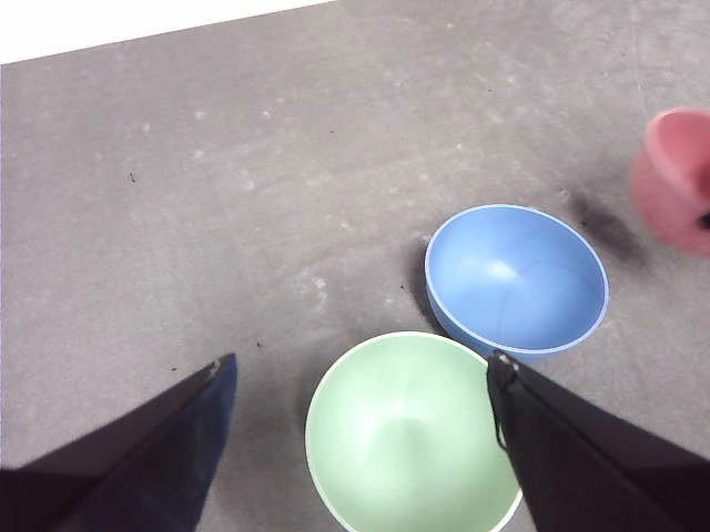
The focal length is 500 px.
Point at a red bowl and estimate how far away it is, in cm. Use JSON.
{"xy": [671, 183], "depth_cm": 40.0}
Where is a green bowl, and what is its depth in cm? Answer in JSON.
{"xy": [404, 438], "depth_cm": 39.6}
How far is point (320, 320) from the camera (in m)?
0.47
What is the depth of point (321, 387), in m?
0.36
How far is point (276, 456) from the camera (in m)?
0.40
